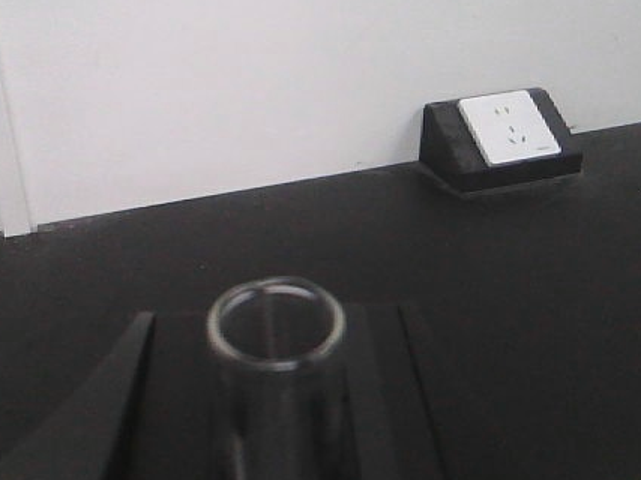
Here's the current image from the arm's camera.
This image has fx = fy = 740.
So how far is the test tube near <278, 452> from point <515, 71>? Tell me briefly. As the crow flies, the test tube near <278, 452> to point <515, 71> is 0.806 m.
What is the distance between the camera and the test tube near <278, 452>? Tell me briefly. The camera sees the test tube near <278, 452> at a depth of 0.092 m.
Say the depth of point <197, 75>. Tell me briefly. Point <197, 75> sits 0.698 m from the camera.
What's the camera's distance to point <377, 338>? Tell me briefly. The estimated depth of point <377, 338> from the camera is 0.108 m.
